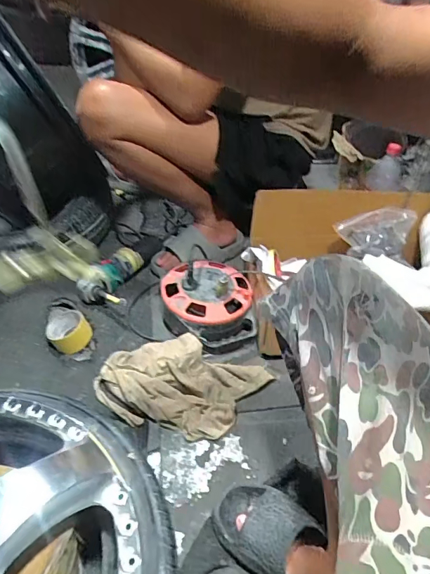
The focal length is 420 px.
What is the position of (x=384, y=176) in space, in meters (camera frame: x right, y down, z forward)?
(0.455, -0.297, 1.120)

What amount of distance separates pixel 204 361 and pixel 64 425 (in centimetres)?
36.7

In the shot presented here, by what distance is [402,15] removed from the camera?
240mm

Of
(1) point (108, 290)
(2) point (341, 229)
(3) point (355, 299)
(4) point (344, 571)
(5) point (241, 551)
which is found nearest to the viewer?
(4) point (344, 571)

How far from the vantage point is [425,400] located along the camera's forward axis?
1.308 ft

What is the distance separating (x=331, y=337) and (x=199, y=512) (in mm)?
408

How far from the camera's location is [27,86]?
828 millimetres

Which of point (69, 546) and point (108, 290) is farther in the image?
point (108, 290)

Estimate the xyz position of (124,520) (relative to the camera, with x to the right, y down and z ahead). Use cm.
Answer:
(-9.7, 25.1, 44.9)

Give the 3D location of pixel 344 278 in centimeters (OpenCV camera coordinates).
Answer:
(14.3, -1.0, 46.1)

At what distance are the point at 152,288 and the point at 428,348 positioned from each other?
735 millimetres

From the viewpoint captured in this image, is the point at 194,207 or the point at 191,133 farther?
the point at 194,207

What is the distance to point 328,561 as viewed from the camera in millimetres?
525

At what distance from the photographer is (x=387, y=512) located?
32.6 centimetres

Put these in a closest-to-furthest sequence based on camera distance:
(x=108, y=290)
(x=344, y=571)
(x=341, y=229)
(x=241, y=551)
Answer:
(x=344, y=571), (x=241, y=551), (x=341, y=229), (x=108, y=290)

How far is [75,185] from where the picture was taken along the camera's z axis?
3.588 feet

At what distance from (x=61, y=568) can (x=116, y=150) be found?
733 millimetres

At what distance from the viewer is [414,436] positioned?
37.9 cm

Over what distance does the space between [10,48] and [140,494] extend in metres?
0.797

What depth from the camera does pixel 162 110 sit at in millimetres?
851

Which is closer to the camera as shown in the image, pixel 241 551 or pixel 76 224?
pixel 241 551

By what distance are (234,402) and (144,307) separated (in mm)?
334

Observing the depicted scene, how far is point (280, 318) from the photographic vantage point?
530 millimetres
